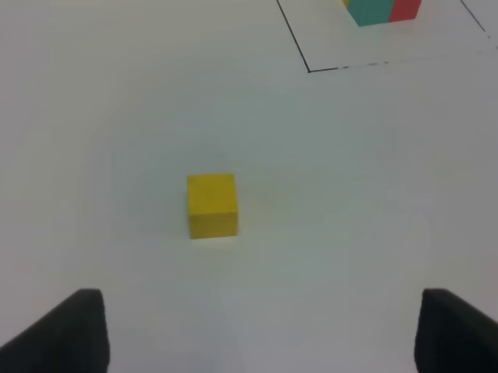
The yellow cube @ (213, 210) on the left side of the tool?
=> Yes.
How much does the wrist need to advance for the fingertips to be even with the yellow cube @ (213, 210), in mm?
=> Around 238 millimeters to go.
